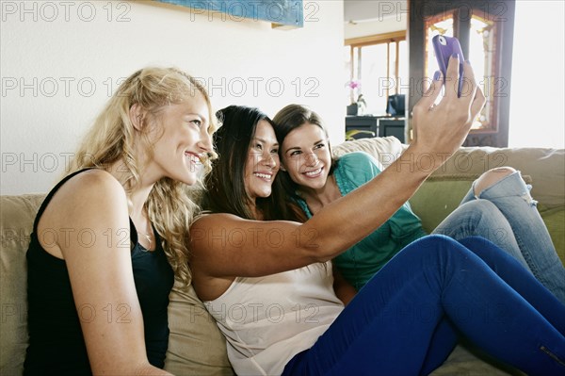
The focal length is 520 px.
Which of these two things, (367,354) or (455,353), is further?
(455,353)

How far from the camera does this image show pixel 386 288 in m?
1.15

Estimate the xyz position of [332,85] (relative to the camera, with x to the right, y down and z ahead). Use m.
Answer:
(0.25, -0.50, 2.52)

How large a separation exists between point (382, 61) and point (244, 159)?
24.7 feet

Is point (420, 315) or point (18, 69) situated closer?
point (420, 315)

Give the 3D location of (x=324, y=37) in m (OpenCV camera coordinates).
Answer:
(0.20, -0.71, 2.44)

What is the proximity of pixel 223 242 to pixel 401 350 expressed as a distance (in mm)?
461

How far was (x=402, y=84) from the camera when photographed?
7238mm

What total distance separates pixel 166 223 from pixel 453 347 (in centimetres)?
82

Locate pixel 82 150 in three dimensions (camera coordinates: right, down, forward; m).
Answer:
(-0.43, -0.08, 1.12)

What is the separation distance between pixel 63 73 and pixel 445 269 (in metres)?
1.15

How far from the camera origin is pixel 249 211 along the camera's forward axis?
57.3 inches

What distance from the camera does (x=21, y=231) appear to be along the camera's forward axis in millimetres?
1103

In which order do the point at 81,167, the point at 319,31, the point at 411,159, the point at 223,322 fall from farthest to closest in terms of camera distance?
1. the point at 319,31
2. the point at 223,322
3. the point at 81,167
4. the point at 411,159

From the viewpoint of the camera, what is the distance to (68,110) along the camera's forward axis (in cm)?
149

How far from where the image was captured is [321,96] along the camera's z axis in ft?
8.06

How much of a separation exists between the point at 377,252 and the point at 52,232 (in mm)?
1083

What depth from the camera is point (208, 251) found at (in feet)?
4.00

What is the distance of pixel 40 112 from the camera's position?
1415mm

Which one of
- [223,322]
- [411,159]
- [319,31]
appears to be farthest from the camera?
[319,31]

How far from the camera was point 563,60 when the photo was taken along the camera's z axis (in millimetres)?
4457

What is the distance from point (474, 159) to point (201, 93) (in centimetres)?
133

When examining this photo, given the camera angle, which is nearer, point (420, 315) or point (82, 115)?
point (420, 315)
